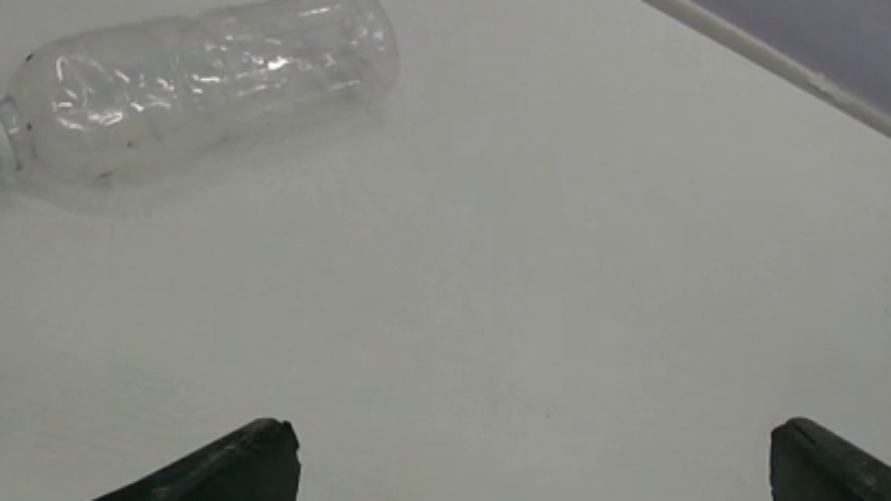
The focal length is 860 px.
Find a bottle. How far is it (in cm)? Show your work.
Location: (123, 99)
Edges: (146, 22), (180, 160)
Size in the image = sqrt((180 - 146)**2 + (160 - 22)**2) = 142 px
Real size ~ 6.3 cm
Depth = focal length * real size / size in the image = 860 * 6.3 / 142 = 38.2 cm
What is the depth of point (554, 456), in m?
0.444
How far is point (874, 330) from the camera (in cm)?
61.5
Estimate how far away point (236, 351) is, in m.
0.388
